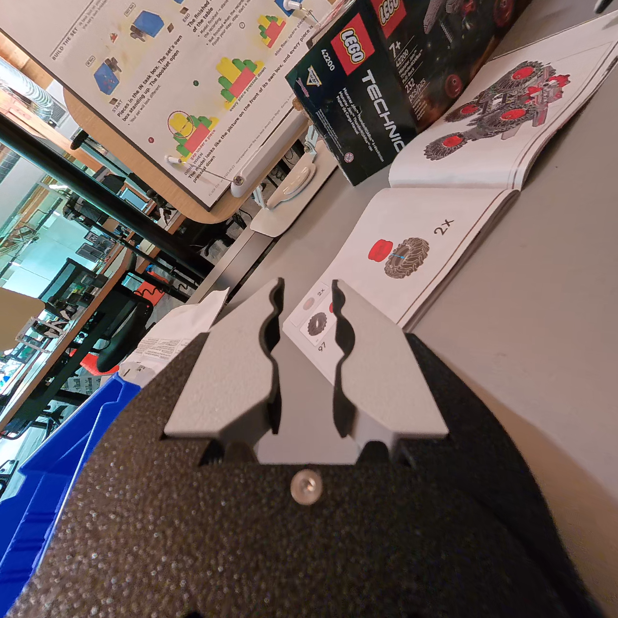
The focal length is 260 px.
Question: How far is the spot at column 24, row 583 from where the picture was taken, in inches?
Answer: 10.0 in.

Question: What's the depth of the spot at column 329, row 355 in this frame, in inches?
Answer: 8.8 in.

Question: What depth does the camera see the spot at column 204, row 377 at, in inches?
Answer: 3.0 in.

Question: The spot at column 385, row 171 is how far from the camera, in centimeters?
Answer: 31.6 cm.

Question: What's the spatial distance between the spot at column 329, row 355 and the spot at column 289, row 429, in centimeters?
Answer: 6.9 cm.

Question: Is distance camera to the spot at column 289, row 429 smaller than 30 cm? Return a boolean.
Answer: True

